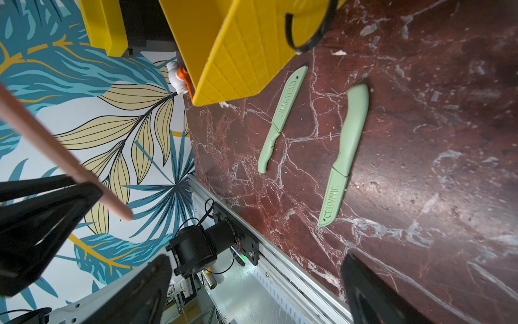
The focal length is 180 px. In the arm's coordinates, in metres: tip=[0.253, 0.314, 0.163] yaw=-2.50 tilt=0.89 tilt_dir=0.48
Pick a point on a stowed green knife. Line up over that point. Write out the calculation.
Stowed green knife: pixel (294, 82)
Spot straight below the gripper: (371, 178)
Gap right in the image ≈ -0.101 m
Gap up in the image ≈ 0.088 m
Image right, in the arm's axes = (cos(yaw), sin(yaw)) = (cos(-2.50), sin(-2.50)) = (-0.801, -0.598)
Image up, in the arm's axes = (-sin(yaw), cos(yaw)) = (0.598, -0.801)
Move = gap right · image right + gap up · image up = -0.101 · (-0.801, -0.598) + 0.088 · (0.598, -0.801) = (0.134, -0.010) m
Target = tip + move = (0.253, 0.314) + (0.134, -0.010) = (0.387, 0.304) m
Distance to move = √(0.134² + (-0.010)²) = 0.134 m
Lined up already (within 0.02 m)? 0.134 ≥ 0.02, so no
